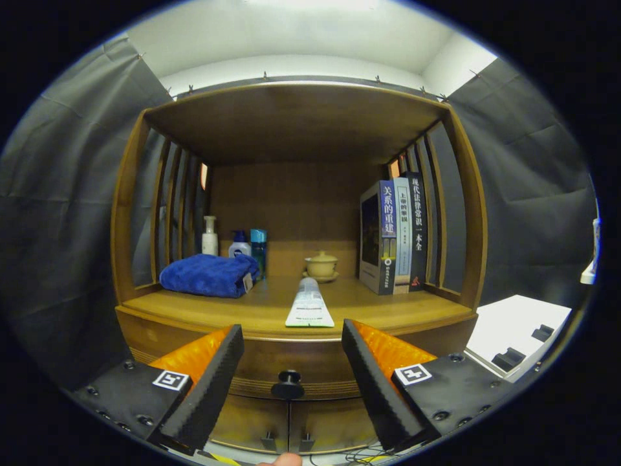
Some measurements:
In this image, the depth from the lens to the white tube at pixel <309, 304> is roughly 27.5 centimetres.
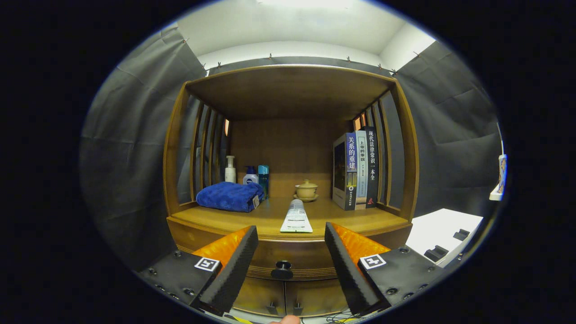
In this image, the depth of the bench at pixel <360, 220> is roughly 30.3 centimetres.
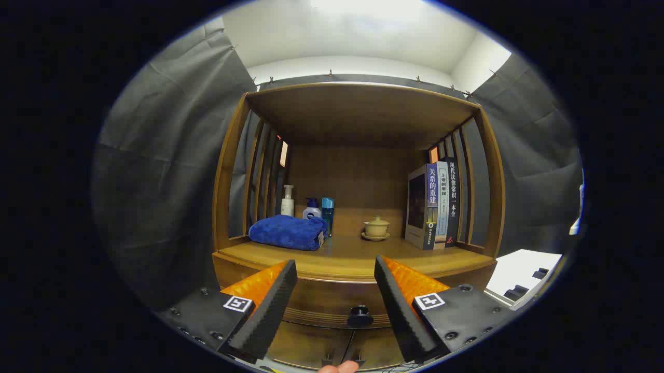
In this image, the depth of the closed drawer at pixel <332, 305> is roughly 23.7 centimetres.
